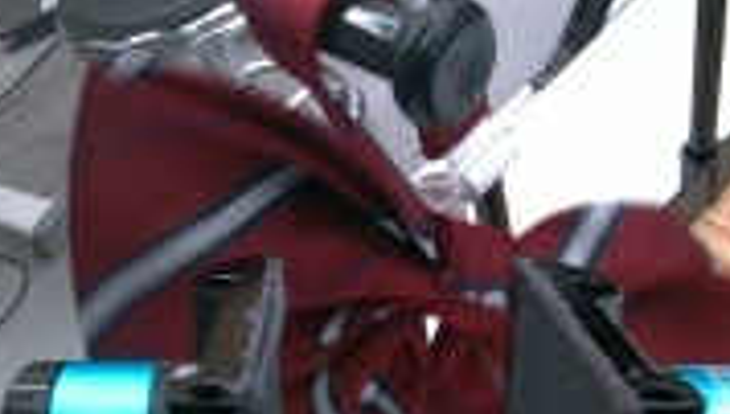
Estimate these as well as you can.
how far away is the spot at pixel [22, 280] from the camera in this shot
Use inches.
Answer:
Around 57.5 in
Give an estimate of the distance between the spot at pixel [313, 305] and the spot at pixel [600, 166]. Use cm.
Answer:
Around 24.9 cm
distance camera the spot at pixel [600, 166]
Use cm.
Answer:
Around 36.0 cm
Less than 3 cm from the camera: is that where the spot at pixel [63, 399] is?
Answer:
Nope
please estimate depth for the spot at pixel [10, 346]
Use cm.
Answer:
Around 136.3 cm
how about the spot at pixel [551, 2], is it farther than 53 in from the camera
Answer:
Yep
